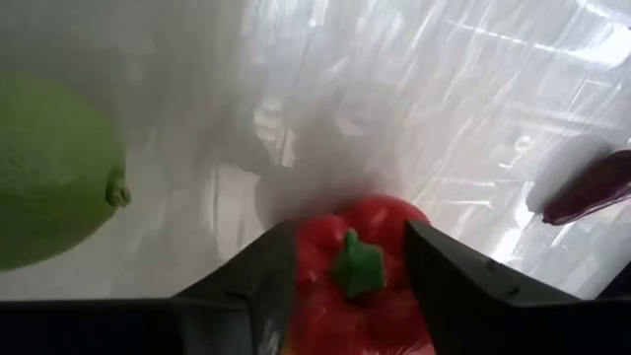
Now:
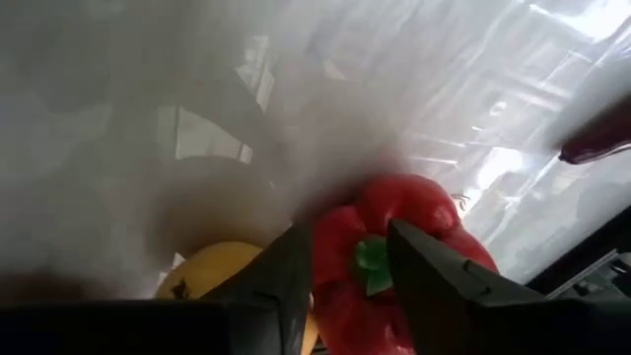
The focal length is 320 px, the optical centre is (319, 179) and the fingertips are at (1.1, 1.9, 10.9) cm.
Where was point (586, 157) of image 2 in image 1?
[564, 219]
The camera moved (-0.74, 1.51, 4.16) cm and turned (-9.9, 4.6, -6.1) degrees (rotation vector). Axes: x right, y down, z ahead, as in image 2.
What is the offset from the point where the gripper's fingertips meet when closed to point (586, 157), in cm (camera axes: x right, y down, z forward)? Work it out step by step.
Same point in image 1: (564, 219)
Lens distortion: small
Corrected for the turn = (564, 219) rotated by (9.9, -4.6, 6.1) degrees = (521, 186)
Shift in x = 521 - 586 = -65 px
Pixels from centre = 521 - 319 = 202 px
Depth = (focal length · move right - pixels from centre · move ahead) / shift = (320 · (-0.74) - 202 · 4.16) / (-65) = (-236.8 - 840.32) / (-65) = -1077.12 / (-65) = 16.6 cm
Right of the camera ≈ 14.1 cm
Down from the camera ≈ -1.1 cm
Offset = (right, down, depth) - fingertips = (14.1, -1.1, 16.6) - (1.1, 1.9, 10.9) = (13.0, -3.0, 5.7) cm
Between the fingers? no
